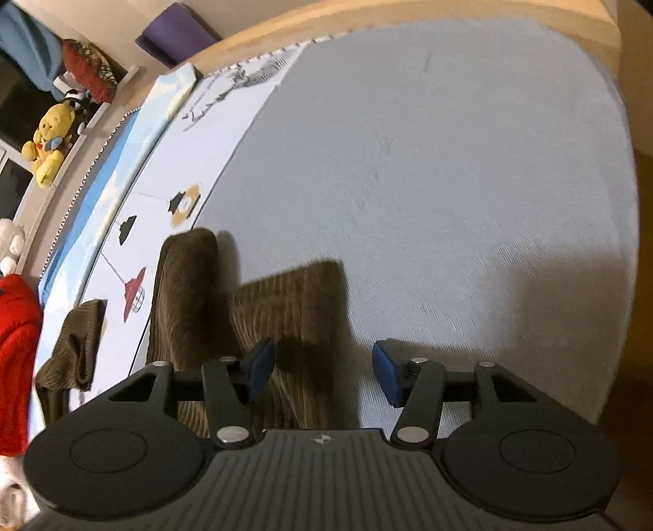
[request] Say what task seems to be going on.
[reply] Picking up or sorting socks
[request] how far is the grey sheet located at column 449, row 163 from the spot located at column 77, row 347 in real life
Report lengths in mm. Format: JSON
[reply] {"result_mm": 555}
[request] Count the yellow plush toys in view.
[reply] One
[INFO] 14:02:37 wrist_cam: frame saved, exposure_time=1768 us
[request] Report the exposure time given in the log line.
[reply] 1768 us
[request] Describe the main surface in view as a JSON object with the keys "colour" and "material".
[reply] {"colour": "grey", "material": "fabric"}
